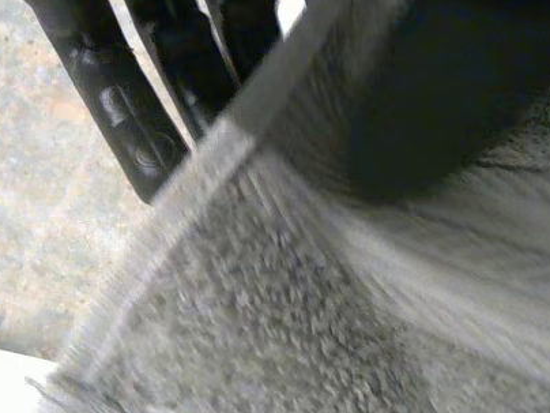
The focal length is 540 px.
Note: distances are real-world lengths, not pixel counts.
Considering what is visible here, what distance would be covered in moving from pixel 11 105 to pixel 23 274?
17.0 centimetres

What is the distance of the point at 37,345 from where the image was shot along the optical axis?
58.1cm

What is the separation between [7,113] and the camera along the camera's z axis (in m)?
0.521

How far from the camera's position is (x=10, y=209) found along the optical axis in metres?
0.542

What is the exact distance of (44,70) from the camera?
20.50 inches

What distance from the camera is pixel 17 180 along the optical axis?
53.8 centimetres

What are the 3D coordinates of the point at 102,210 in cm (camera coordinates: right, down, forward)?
(-17.8, 0.4, 56.8)

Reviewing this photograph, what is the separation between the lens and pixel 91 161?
553 millimetres

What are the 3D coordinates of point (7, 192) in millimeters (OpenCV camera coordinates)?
(-261, -14, 538)

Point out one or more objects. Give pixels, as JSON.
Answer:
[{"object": "towel", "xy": [417, 360]}]

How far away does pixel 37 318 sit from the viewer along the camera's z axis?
0.575m

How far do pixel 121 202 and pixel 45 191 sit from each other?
0.241ft

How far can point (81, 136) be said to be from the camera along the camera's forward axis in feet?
1.788
